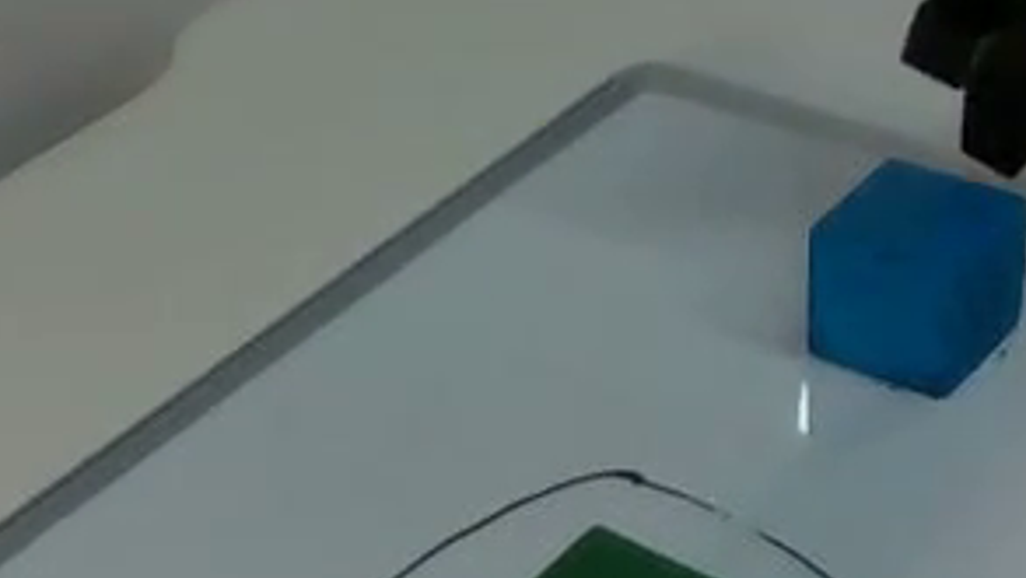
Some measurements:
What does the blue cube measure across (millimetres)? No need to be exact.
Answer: The blue cube has a width of 71 mm.
